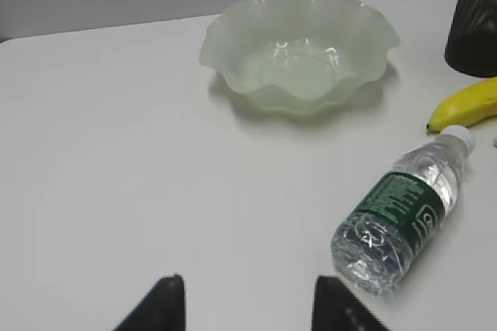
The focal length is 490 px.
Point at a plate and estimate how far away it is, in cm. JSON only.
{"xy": [301, 47], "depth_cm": 62.0}
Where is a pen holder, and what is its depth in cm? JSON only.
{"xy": [492, 12], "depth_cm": 50.6}
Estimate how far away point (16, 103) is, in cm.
59.5
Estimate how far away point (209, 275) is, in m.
0.411
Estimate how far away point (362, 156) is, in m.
0.490
